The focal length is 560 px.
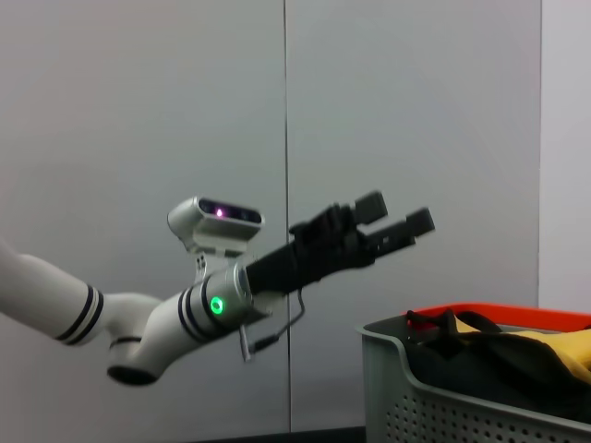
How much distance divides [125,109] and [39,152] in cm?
12.9

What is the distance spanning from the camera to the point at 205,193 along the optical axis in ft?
2.656

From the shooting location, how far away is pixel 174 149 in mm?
801

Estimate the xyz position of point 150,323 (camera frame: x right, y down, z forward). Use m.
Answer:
(-0.147, 0.098, 0.548)

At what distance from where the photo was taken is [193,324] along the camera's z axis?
0.525 metres

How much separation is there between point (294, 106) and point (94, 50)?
286 mm

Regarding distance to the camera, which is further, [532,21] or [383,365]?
[532,21]

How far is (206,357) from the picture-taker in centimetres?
81.4

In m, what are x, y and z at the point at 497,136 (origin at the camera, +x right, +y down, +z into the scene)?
(0.302, -0.134, 0.871)

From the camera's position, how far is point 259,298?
51.7 centimetres

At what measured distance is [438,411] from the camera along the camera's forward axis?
47.7cm

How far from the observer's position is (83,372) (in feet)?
2.584

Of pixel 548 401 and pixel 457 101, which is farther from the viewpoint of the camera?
pixel 457 101

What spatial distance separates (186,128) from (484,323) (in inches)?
18.85

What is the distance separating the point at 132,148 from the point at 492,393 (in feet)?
1.865

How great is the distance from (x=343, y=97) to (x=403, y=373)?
464 millimetres

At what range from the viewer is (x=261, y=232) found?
823 mm

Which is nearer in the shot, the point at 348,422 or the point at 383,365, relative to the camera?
the point at 383,365

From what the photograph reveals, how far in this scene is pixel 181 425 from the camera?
31.85 inches

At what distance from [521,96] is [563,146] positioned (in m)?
0.102

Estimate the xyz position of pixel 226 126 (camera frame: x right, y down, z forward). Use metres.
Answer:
(-0.109, -0.139, 0.811)
